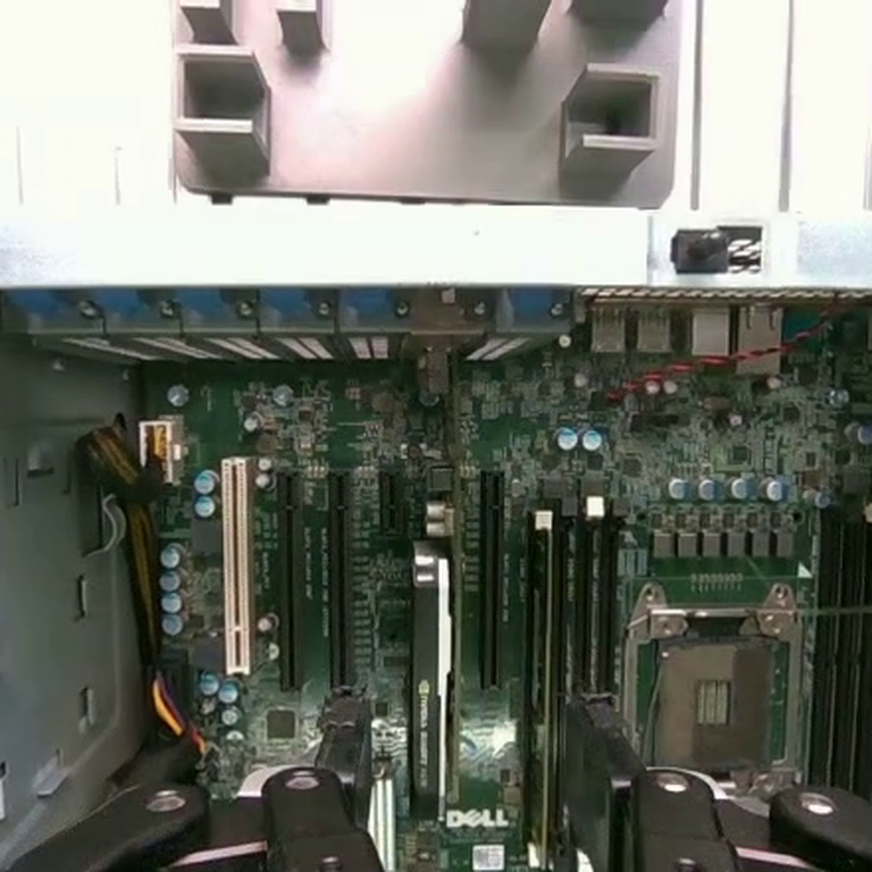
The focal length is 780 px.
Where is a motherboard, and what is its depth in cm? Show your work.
Pixel: (615, 455)
Opposite edges: (171, 656), (830, 589)
Span in pixels = √((830 − 171)² + (656 − 589)²) = 662 px
Actual span ≈ 27.4 cm
Depth = focal length × actual span ÷ span in pixels = 780 × 27.4 ÷ 662 = 32.3 cm
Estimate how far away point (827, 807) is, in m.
0.097
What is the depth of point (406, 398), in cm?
31.5
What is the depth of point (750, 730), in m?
0.330
